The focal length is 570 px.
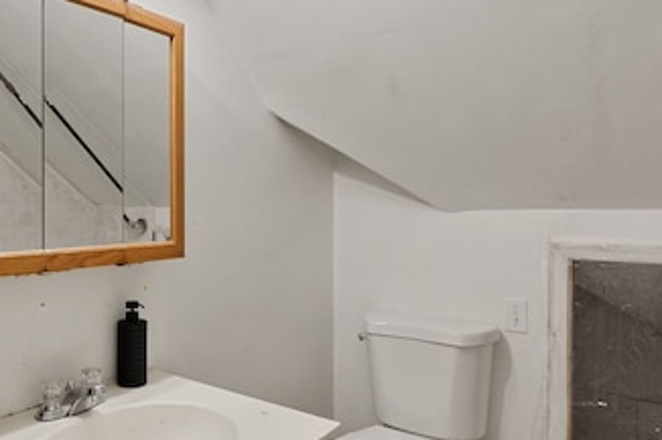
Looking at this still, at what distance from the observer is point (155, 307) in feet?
4.64

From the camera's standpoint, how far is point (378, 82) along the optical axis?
5.58 ft

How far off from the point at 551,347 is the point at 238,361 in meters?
0.99

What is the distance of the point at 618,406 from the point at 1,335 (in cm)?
186

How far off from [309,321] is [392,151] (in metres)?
0.68

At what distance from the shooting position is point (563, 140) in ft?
5.66

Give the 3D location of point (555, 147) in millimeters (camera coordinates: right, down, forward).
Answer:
(607, -207, 1749)

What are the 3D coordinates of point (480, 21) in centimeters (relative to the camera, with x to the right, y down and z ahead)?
(35, -49, 148)

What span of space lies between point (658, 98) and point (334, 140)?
865 millimetres

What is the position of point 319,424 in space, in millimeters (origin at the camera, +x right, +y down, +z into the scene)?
(-31, 403, 1138)

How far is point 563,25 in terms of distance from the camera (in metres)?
1.44

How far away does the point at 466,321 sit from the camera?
2.04m

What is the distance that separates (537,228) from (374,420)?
0.89 meters

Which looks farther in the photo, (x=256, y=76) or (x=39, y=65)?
(x=256, y=76)

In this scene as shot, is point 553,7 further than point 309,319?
No

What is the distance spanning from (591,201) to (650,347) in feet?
1.65

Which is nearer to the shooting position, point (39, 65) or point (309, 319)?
point (39, 65)

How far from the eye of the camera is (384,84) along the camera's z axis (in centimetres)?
170

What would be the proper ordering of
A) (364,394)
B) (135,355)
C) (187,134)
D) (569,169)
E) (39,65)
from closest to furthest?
(39,65)
(135,355)
(187,134)
(569,169)
(364,394)

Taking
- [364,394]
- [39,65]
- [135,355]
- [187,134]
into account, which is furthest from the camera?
[364,394]

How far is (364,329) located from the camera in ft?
7.05

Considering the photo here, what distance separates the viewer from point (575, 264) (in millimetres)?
1983

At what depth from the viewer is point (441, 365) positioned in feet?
6.26
